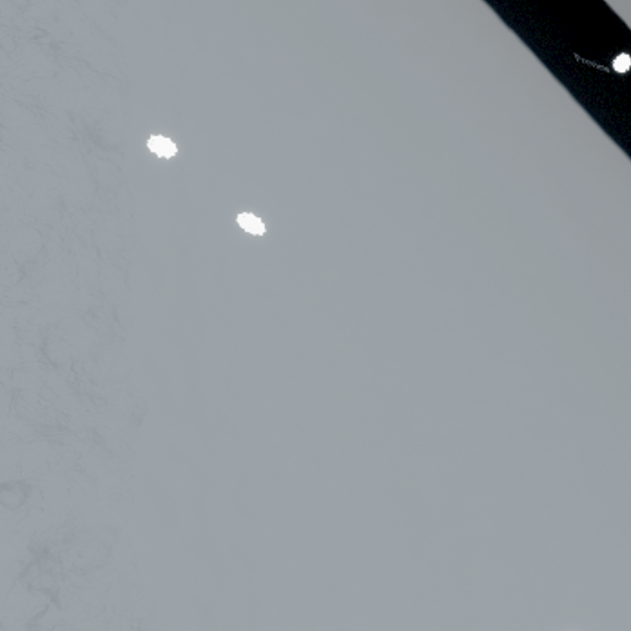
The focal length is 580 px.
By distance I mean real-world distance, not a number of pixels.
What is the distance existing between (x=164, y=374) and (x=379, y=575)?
5.21 feet

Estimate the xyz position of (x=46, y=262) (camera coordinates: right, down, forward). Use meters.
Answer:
(-1.33, -0.27, 3.04)

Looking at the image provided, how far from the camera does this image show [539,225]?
505 cm

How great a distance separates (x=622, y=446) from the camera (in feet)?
14.0

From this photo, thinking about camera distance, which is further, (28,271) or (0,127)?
(0,127)

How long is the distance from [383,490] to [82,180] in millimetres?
2425

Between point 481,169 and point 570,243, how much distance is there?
1.08 m

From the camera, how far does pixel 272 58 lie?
14.8 feet

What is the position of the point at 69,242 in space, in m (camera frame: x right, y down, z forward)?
(-1.25, -0.38, 3.14)

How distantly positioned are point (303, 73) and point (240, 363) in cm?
255

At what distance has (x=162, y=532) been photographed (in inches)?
110

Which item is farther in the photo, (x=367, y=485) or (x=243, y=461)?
(x=367, y=485)

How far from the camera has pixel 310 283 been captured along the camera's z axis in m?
3.75

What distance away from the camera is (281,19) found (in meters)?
4.78

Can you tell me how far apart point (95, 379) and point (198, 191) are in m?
1.39

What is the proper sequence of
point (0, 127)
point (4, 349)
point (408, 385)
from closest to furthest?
1. point (4, 349)
2. point (0, 127)
3. point (408, 385)

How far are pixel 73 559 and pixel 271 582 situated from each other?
92 cm

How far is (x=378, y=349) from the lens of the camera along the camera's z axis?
3.75 m

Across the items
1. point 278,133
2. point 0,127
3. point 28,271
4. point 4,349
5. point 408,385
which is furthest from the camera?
point 278,133

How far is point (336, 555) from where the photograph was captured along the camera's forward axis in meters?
3.08

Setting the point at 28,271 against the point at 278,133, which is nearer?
the point at 28,271

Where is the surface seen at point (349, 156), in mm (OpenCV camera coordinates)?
(274, -1198, 4400)

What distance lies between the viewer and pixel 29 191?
124 inches
